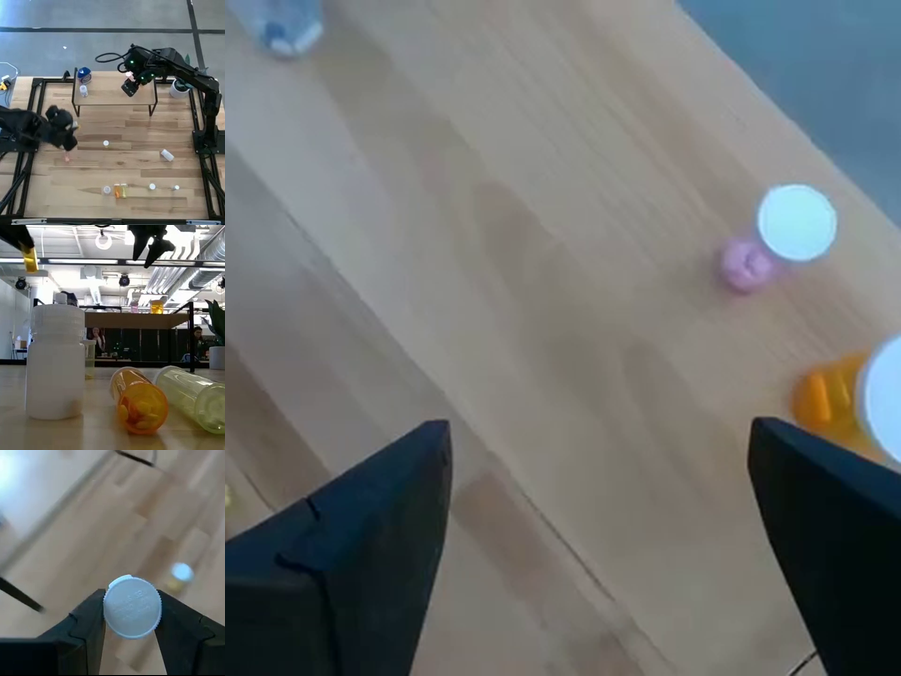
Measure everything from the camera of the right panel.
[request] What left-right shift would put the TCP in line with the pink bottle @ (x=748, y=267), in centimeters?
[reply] Close to 7.0 cm right.
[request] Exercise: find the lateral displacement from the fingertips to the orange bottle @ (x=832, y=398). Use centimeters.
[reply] Roughly 10.1 cm right.
